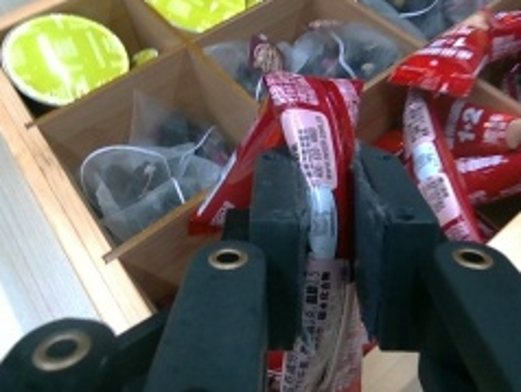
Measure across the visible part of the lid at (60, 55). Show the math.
True span ≈ 5.1 cm
Edges: (11, 80), (109, 31)
Apparent span = √((109 − 11)² + (80 − 31)²) = 110 px
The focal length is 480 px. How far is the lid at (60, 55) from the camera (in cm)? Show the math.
Depth = focal length × true span ÷ apparent span = 480 × 5.1 ÷ 110 = 22.3 cm
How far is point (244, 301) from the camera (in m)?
0.06
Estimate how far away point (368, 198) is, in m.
0.08
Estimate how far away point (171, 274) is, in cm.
16.6
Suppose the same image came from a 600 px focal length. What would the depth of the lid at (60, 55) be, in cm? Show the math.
Depth = focal length × true span ÷ apparent span = 600 × 5.1 ÷ 110 = 27.8 cm
